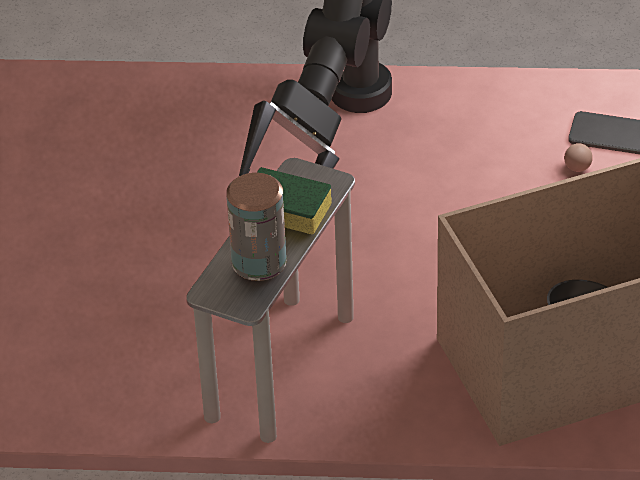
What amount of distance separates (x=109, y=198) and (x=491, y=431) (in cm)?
67.9

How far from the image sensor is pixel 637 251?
9.582ft

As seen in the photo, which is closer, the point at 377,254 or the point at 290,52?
the point at 377,254

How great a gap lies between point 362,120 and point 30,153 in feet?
1.577

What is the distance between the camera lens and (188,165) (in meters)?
3.159

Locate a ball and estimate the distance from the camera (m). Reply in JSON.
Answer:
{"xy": [578, 157], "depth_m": 3.097}

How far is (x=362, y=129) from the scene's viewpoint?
320.5cm

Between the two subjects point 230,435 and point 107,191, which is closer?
point 230,435

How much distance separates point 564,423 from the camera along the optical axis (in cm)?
277.9

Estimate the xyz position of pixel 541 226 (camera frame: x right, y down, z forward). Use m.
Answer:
(0.281, -0.017, 2.820)

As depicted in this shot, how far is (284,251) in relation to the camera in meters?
2.650

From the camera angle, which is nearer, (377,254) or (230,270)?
(230,270)

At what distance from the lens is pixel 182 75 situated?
330.6 centimetres

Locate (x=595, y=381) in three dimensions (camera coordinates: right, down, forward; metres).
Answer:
(0.341, 0.175, 2.746)

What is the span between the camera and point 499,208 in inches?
109.04

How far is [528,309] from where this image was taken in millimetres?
2917

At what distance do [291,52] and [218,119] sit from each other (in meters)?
1.349

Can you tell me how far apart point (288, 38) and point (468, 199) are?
5.149 feet
